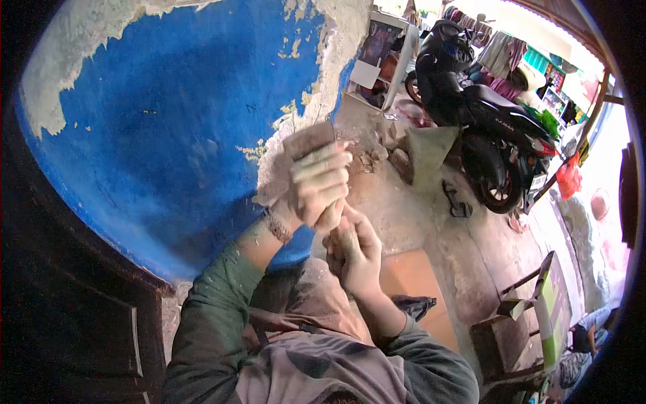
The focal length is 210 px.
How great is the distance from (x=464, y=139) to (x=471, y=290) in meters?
1.061

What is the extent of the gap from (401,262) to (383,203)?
1.075 feet

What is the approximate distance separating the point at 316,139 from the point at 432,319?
38.74 inches

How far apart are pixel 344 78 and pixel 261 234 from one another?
0.231m

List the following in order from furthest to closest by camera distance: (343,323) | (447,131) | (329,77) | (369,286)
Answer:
(447,131) → (343,323) → (369,286) → (329,77)

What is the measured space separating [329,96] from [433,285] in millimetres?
964

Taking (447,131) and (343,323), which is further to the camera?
(447,131)

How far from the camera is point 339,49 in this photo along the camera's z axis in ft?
0.610

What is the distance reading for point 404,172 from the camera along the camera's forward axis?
1.204m

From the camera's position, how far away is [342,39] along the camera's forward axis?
176mm

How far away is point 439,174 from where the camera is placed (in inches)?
48.26

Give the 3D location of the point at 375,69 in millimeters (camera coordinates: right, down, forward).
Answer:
(474, -1046, 1461)

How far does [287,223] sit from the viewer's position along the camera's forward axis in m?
0.287

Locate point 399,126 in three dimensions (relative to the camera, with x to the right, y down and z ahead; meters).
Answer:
(0.573, -0.490, 1.343)

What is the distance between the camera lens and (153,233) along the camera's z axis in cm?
37.1

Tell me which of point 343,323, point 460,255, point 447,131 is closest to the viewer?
point 343,323

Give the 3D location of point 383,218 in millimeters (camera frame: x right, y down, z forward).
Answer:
(327, 115, 1005)

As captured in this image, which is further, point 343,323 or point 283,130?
point 343,323

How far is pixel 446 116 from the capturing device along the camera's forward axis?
1484 mm

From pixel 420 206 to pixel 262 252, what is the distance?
1.102 meters

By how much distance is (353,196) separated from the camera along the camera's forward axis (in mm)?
1056

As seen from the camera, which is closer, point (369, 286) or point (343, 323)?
point (369, 286)

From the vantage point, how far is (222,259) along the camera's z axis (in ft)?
0.885
